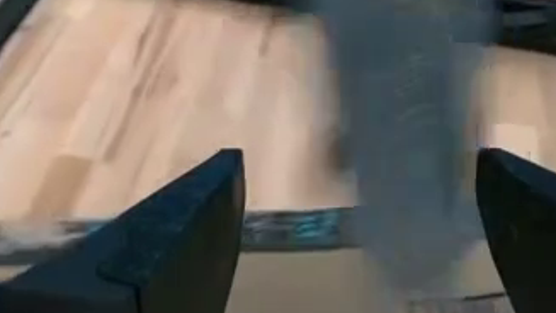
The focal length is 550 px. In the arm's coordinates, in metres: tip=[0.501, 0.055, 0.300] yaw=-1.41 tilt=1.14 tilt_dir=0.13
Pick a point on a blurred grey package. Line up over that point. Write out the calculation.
Blurred grey package: at (407, 26)
Where the gripper would land: (367, 177)
Offset right in the image ≈ 0.001 m
Offset up in the image ≈ 0.002 m
Image right, in the arm's axes = (cos(yaw), sin(yaw)) = (cos(-1.41), sin(-1.41)) = (0.160, -0.987)
Image up, in the arm's axes = (-sin(yaw), cos(yaw)) = (0.987, 0.160)
Move = offset right * image right + offset up * image up = 0.001 * (0.160, -0.987) + 0.002 * (0.987, 0.160) = (0.002, -0.001) m
New position = tip + move = (0.501, 0.055) + (0.002, -0.001) = (0.503, 0.054) m
Length of the move = sqrt(0.002^2 + (-0.001)^2) = 0.002 m
Lined up before the move (within 0.02 m)? 0.002 < 0.02, so yes
